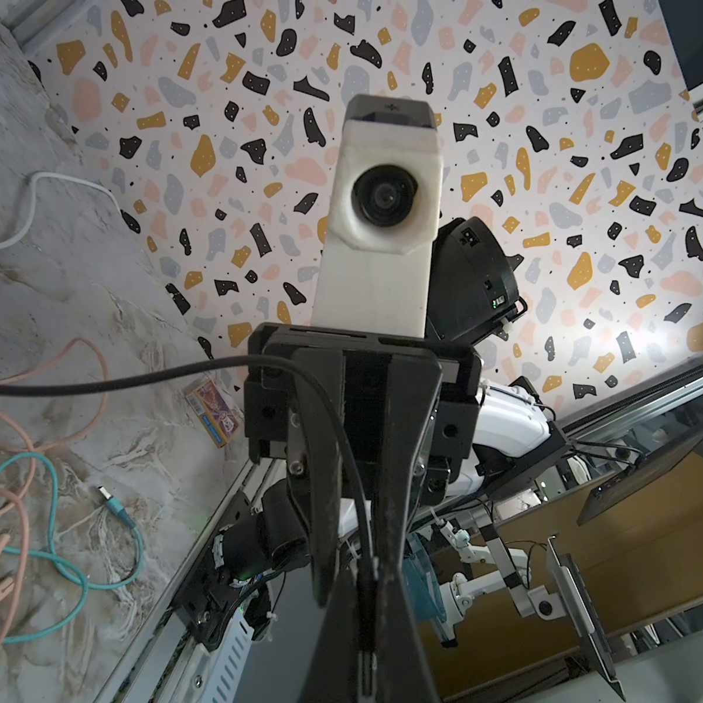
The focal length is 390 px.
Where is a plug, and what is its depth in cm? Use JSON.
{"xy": [113, 504], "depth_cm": 36.7}
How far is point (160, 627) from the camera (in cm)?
37.1
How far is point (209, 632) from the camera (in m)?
0.398
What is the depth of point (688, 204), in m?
0.718
